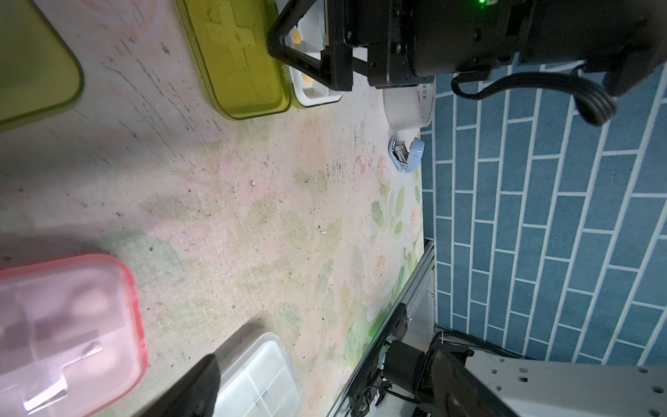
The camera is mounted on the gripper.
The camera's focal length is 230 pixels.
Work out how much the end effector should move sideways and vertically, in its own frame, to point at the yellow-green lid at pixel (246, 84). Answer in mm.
Aligning the claw with the yellow-green lid at pixel (246, 84) in the gripper's own frame takes 58 mm left and 96 mm up.
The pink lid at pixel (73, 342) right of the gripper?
no
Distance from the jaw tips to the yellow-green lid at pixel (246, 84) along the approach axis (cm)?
The approach-axis offset between the TCP and the yellow-green lid at pixel (246, 84) is 13 cm.
